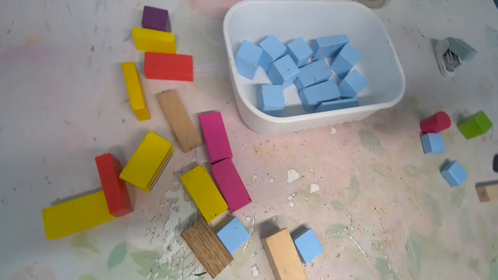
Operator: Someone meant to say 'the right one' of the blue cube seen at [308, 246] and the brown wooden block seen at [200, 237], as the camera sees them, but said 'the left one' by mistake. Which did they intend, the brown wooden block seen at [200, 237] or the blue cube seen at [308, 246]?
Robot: the blue cube
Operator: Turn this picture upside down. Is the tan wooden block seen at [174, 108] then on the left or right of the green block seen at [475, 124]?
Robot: right
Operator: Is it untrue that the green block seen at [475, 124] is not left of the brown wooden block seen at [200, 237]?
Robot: no
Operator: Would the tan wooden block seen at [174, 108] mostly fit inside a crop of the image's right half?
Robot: no
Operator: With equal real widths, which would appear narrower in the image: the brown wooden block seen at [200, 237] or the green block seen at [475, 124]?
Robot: the green block
